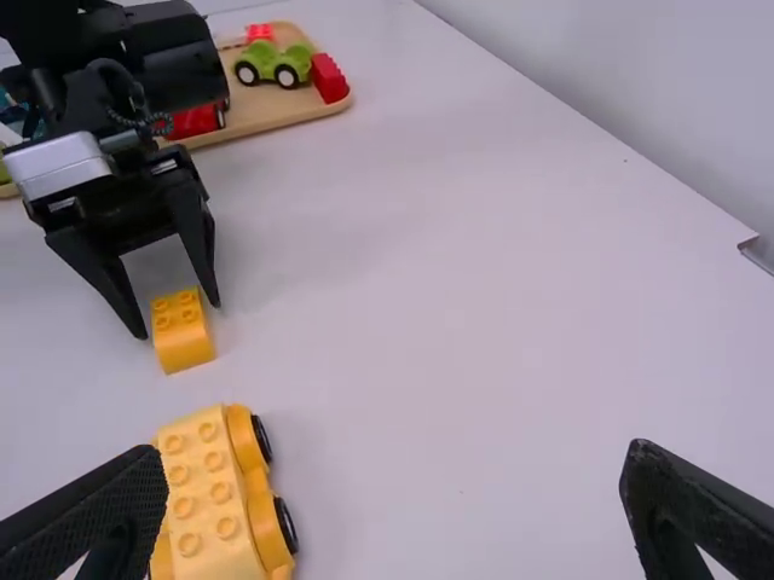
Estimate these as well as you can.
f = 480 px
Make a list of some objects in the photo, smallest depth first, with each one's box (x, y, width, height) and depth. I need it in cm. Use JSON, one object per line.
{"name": "red toy block", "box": [311, 53, 39, 51], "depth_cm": 49.0}
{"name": "wooden tray", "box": [0, 21, 353, 177], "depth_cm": 51.2}
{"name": "green toy car", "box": [233, 40, 80, 49], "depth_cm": 53.1}
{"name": "red toy block", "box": [246, 23, 29, 22], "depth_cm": 61.0}

